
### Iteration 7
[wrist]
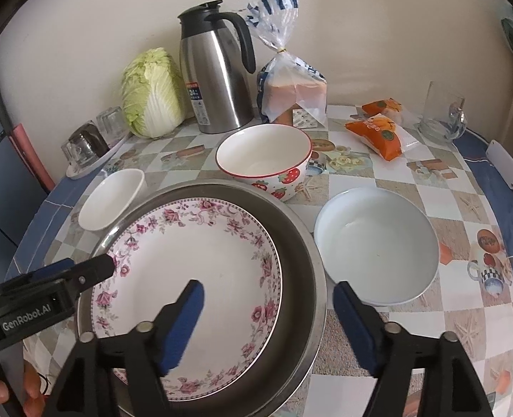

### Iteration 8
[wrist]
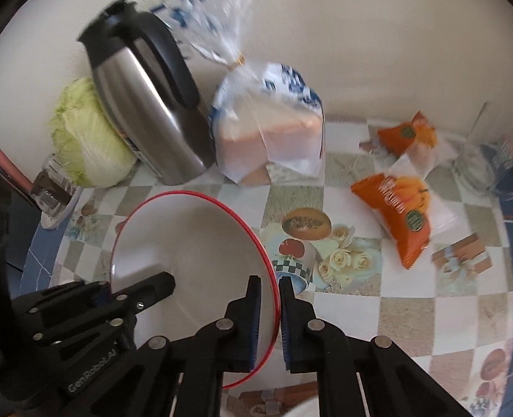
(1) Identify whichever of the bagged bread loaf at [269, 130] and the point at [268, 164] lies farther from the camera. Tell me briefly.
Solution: The point at [268, 164], it's more distant.
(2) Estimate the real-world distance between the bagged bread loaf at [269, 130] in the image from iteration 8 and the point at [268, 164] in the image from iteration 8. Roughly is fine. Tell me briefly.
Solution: Approximately 45 millimeters.
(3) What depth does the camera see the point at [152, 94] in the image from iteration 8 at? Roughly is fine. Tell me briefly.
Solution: It's roughly 209 millimeters from the lens.
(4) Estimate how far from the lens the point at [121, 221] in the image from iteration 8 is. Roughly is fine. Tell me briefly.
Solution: 311 millimeters from the camera.
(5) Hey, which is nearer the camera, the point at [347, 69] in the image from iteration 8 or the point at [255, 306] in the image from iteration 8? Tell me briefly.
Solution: The point at [255, 306] in the image from iteration 8 sits closer.
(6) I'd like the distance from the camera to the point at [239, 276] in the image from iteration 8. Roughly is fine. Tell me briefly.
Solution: Somewhere near 133 millimeters.
